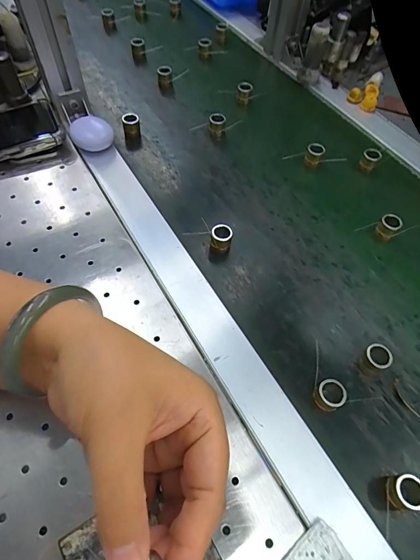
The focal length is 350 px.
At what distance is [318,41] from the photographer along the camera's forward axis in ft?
1.508

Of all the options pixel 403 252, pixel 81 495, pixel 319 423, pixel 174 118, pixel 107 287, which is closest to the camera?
pixel 81 495

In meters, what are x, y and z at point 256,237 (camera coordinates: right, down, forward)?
(0.047, -0.043, 0.354)

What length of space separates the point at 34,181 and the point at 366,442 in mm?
385

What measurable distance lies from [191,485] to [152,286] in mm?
178

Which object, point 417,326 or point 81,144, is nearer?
point 417,326

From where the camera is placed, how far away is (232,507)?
0.746 feet

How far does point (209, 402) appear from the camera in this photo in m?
0.174

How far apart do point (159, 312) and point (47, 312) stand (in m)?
0.119

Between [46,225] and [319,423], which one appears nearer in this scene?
[319,423]

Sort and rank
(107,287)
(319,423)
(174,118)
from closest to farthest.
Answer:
(319,423)
(107,287)
(174,118)

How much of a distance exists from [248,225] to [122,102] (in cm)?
23.7

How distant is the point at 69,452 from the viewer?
0.239 m

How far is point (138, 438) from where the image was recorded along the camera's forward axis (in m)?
0.149

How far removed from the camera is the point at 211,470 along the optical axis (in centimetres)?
16.2

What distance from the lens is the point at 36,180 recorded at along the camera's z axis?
14.22 inches

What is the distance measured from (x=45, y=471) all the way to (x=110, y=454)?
0.128 m

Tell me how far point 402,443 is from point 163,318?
20.5 centimetres

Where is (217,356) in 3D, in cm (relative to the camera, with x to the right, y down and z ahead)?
(0.6, 6.1, 27.8)

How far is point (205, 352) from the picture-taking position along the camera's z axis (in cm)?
28.0

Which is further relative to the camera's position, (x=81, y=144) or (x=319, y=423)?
(x=81, y=144)

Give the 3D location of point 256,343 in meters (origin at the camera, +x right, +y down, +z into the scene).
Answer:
(0.039, 0.053, 0.294)

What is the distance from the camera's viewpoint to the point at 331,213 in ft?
1.248
